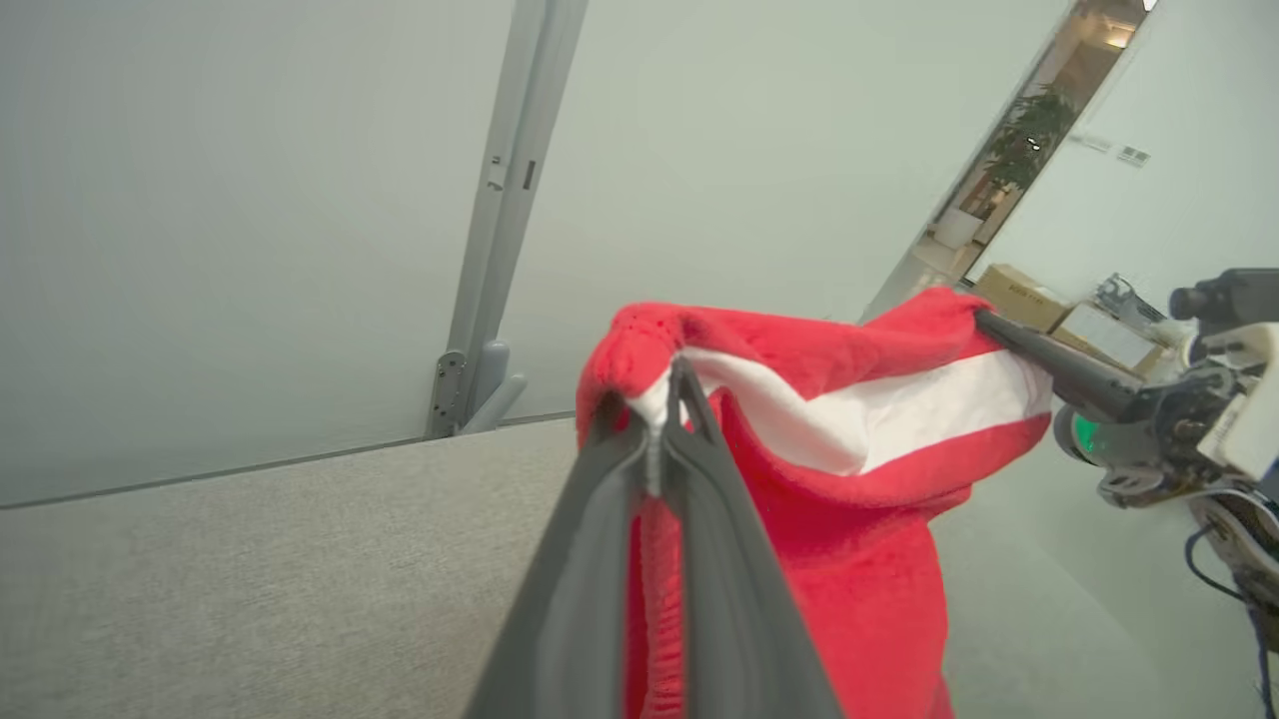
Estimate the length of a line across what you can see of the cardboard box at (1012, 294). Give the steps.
Actual size ~ 48.5 cm
Edge pixels: (982, 275), (1056, 322)
Size in the image = sqrt((1056 - 982)**2 + (322 - 275)**2) = 88 px
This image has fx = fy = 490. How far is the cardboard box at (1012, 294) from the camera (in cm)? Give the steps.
Depth = focal length * actual size / size in the image = 490 * 48.5 / 88 = 270.1 cm
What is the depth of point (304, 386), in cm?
50.4
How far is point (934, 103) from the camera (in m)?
0.766
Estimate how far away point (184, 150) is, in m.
0.337
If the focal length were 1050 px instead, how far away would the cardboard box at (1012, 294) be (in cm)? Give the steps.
Depth = focal length * actual size / size in the image = 1050 * 48.5 / 88 = 578.7 cm
